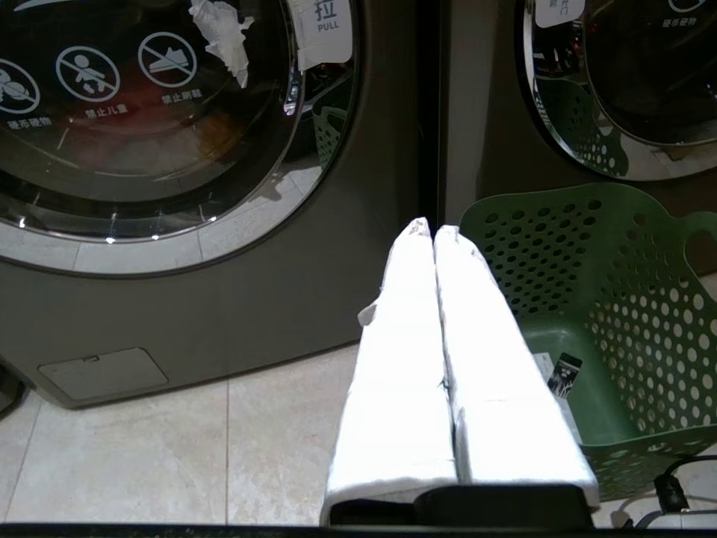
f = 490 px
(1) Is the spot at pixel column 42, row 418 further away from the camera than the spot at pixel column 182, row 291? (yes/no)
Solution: Yes.
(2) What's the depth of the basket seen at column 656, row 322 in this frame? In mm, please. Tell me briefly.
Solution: Depth: 664 millimeters.
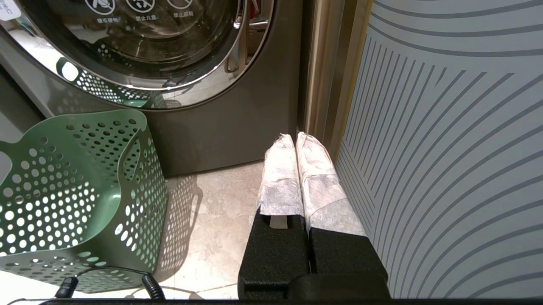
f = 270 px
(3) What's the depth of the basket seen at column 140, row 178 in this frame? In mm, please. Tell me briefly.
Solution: Depth: 625 millimeters.
